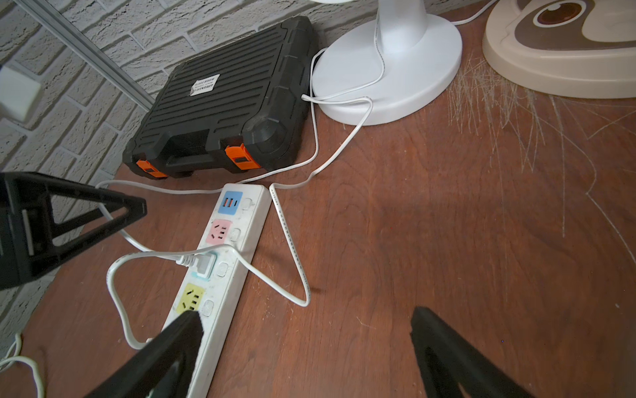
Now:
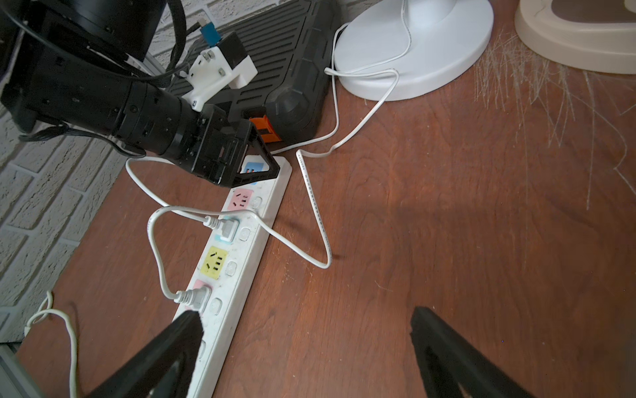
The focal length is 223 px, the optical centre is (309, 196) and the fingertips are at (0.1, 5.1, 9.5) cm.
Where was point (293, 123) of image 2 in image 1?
[271, 151]
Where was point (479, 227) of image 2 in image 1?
[459, 256]
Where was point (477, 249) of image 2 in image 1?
[458, 281]
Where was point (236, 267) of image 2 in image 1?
[212, 307]
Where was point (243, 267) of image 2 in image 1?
[221, 305]
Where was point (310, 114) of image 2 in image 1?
[288, 141]
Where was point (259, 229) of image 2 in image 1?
[237, 264]
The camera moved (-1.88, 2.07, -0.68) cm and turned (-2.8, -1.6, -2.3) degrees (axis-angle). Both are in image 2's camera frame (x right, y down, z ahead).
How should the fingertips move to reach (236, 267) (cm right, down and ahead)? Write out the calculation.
Match in image 1: (212, 307)
Lens distortion: small, but non-square pixels can throw off triangulation
Depth by eye ≈ 26.6 cm
Right of the camera ≈ -8.8 cm
Down from the camera ≈ 7.9 cm
Offset = (right, down, depth) − fingertips = (-8.8, 7.9, 26.6) − (0.1, 5.1, 9.5) = (-8.9, 2.8, 17.1) cm
Between the fingers? no
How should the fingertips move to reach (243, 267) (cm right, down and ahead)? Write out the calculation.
Match in image 1: (221, 305)
Lens distortion: small
With the camera's turn undone = (221, 305) rotated by (2.8, 1.6, 2.3) degrees = (226, 287)
Disparity in y = 287 − 267 = 20 px
Pixels from centre = 287 − 196 = 91 px
Depth = (focal length × move down − pixels from centre × move ahead) / disparity = (223 × 2.07 − 91 × (-0.68)) / 20 = (461.61 − (-61.88)) / 20 = 523.49 / 20 = 26.2 cm
Right of the camera ≈ -7.7 cm
Down from the camera ≈ 7.7 cm
Offset = (right, down, depth) − fingertips = (-7.7, 7.7, 26.2) − (0.1, 5.1, 9.5) = (-7.8, 2.6, 16.7) cm
Between the fingers? no
